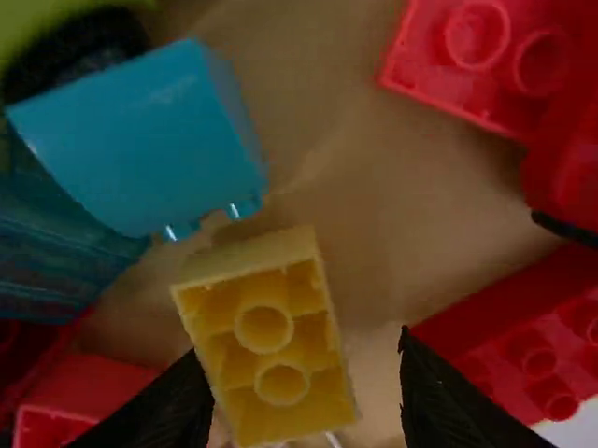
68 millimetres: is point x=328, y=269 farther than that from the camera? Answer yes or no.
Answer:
yes
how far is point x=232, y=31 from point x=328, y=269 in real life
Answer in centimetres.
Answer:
Best guess: 6.3 centimetres.
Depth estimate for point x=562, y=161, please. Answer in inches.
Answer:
2.6 inches.
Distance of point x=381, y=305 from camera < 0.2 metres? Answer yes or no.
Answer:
yes
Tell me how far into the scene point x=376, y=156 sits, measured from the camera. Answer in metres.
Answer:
0.092 metres or so.
